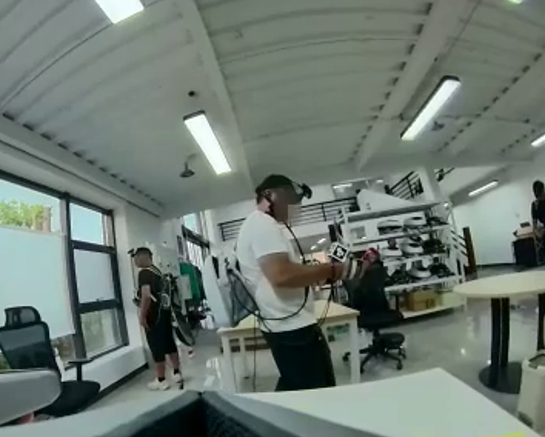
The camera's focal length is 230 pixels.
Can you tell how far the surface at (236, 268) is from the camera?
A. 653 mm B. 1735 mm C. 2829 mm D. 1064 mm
D. 1064 mm

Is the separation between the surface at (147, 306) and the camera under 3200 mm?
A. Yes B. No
A. Yes

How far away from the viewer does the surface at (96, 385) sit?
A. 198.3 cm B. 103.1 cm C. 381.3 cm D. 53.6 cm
B. 103.1 cm

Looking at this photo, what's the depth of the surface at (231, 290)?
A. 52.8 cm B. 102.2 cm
B. 102.2 cm

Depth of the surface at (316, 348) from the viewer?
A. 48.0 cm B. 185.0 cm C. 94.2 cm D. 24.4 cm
C. 94.2 cm

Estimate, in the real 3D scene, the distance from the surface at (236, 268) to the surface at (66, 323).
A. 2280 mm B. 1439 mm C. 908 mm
A. 2280 mm

